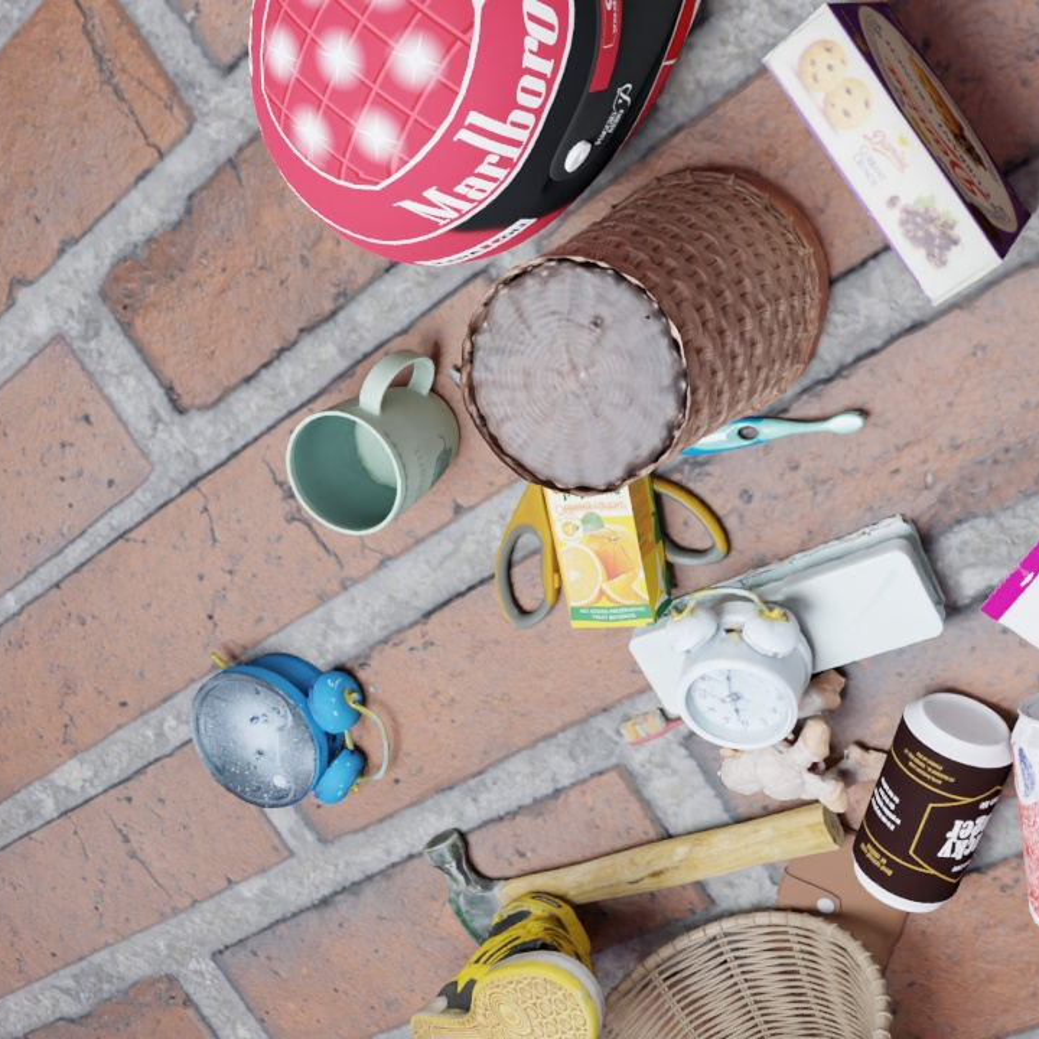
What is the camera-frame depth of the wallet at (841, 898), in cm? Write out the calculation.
Edges: (786, 865), (901, 935)
Actual size across the view ≈ 9.4 cm
Size in the image = √((901 - 786)² + (935 - 865)²) = 135 px
Focal length ≈ 1320 px
Distance = focal length · actual size / size in the image = 1320 · 9.4 / 135 = 91.9 cm
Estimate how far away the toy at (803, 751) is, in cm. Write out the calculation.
Edges: (720, 778), (845, 679)
Actual size across the view ≈ 10.5 cm
Size in the image = √((845 - 720)² + (778 - 679)²) = 159 px
Distance = focal length · actual size / size in the image = 1320 · 10.5 / 159 = 87.2 cm
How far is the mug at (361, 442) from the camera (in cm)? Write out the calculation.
Edges: (303, 509), (443, 399)
Actual size across the view ≈ 11.7 cm
Size in the image = √((443 - 303)² + (509 - 399)²) = 178 px
Distance = focal length · actual size / size in the image = 1320 · 11.7 / 178 = 86.8 cm
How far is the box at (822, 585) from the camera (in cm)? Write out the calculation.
Edges: (646, 677), (933, 566)
Actual size across the view ≈ 19.6 cm
Size in the image = √((933 - 646)² + (677 - 566)²) = 308 px
Distance = focal length · actual size / size in the image = 1320 · 19.6 / 308 = 84.0 cm
